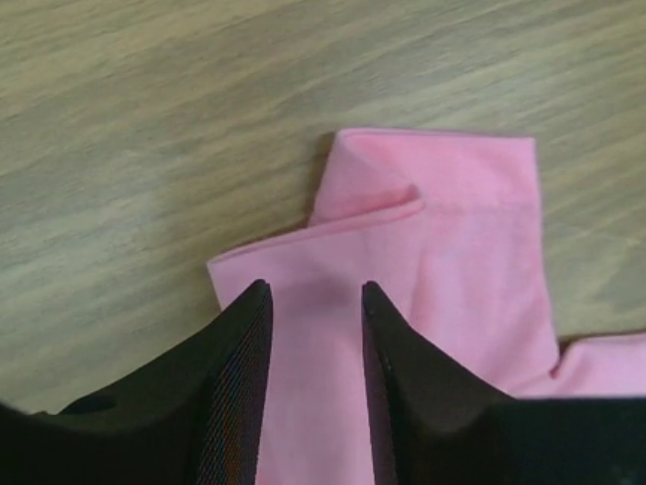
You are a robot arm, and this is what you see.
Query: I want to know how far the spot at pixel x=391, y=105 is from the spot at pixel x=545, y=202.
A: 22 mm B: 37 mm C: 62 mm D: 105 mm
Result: C
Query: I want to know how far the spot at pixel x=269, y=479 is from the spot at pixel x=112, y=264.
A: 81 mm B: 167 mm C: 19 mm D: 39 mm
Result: A
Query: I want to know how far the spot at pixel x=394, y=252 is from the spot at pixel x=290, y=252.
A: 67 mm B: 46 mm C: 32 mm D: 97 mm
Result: C
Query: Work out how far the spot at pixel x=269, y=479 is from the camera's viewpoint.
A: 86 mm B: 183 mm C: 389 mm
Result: B
